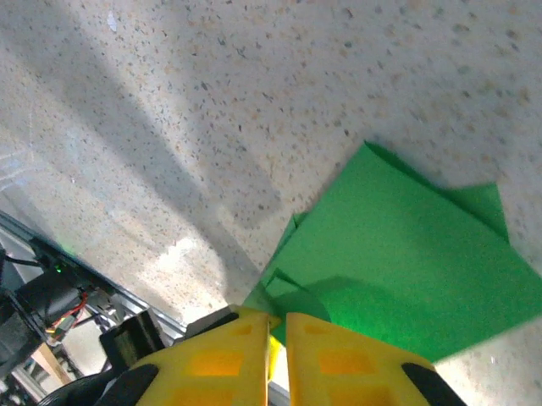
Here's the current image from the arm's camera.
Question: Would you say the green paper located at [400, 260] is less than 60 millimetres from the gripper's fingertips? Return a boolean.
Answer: false

